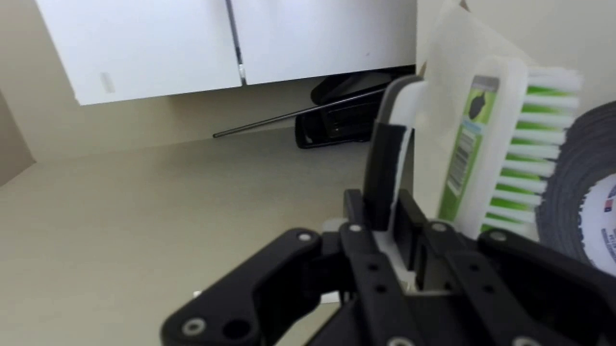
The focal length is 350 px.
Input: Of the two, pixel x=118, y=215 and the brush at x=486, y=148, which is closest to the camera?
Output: The brush at x=486, y=148
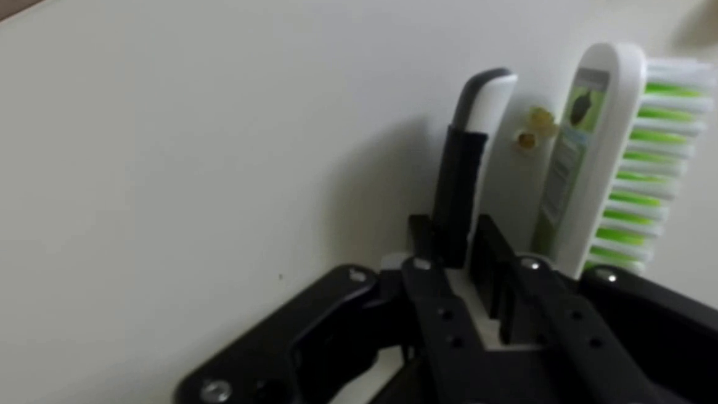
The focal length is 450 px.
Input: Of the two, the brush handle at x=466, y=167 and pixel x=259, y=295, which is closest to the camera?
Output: The brush handle at x=466, y=167
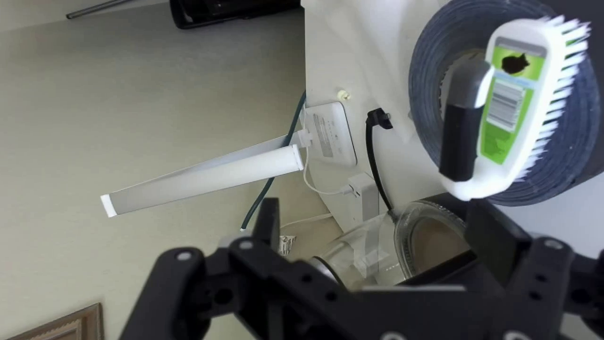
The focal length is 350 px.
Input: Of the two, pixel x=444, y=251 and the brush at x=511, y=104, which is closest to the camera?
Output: The brush at x=511, y=104
